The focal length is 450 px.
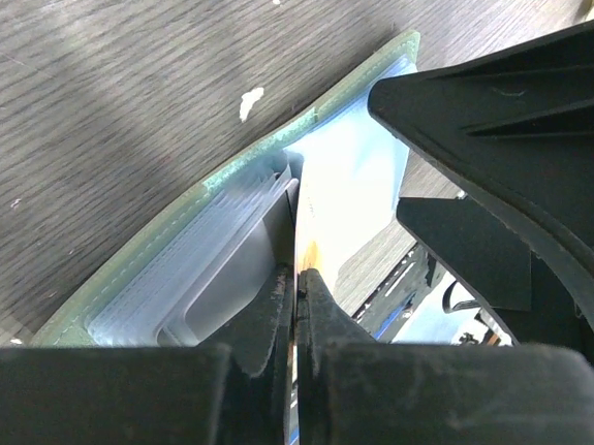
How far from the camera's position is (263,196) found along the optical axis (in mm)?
145

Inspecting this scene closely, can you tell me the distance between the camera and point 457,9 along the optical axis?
0.632 ft

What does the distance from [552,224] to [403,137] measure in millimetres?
51

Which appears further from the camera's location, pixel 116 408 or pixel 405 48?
pixel 405 48

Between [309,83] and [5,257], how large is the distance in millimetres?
95

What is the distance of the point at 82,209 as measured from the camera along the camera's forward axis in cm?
10.0

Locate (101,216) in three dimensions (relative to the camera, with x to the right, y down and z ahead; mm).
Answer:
(-46, -1, 105)

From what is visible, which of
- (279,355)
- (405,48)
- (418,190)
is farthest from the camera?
(418,190)

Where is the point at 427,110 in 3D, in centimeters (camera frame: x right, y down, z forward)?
(3.9, -3.4, 13.3)

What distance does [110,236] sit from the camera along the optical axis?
0.109 m

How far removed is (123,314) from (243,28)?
82 millimetres

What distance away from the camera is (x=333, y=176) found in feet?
0.567

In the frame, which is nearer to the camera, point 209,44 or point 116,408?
point 116,408

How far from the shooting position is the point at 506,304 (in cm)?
19.3

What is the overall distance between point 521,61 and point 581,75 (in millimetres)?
16

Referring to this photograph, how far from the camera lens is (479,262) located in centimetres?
20.3

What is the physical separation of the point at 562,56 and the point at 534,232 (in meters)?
0.053

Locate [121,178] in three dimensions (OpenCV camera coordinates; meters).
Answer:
(-0.041, -0.010, 0.104)

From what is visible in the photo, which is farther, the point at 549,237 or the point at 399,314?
the point at 399,314

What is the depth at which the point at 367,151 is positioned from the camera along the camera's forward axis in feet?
0.595

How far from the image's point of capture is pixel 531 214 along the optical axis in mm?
104

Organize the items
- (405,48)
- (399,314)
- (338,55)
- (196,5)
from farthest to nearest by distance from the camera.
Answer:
1. (399,314)
2. (405,48)
3. (338,55)
4. (196,5)
